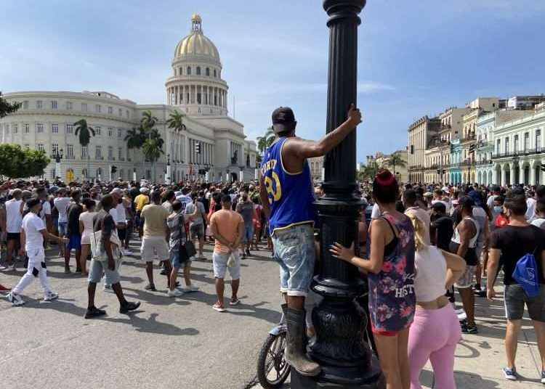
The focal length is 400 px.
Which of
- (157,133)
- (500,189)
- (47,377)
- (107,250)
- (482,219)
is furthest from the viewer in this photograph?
(157,133)

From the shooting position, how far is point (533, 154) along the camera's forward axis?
42781 millimetres

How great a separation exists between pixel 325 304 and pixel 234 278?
412 centimetres

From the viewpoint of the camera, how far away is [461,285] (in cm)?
559

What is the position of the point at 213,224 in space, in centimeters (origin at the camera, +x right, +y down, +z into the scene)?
(-99, 51, 674)

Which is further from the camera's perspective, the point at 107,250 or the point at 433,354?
the point at 107,250

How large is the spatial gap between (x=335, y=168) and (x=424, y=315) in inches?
50.9

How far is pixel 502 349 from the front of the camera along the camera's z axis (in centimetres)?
494

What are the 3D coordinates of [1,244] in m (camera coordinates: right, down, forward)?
(-7.26, 1.35, 10.75)

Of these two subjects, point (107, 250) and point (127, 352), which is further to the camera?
point (107, 250)

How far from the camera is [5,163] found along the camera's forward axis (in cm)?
4703

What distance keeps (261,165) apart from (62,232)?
1032 cm

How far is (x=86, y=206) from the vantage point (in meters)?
8.50

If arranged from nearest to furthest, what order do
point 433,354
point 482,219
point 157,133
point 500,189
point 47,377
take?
point 433,354, point 47,377, point 482,219, point 500,189, point 157,133

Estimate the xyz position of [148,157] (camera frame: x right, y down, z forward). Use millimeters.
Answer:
(-23088, -6974, 74938)

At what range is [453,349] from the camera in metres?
3.10

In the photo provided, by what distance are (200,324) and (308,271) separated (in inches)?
138

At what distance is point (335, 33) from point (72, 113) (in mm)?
81662

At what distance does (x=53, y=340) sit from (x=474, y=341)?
18.2ft

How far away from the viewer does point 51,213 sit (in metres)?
12.3

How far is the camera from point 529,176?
4591 centimetres

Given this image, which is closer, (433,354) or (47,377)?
(433,354)

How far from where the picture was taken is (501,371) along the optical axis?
4.29 metres
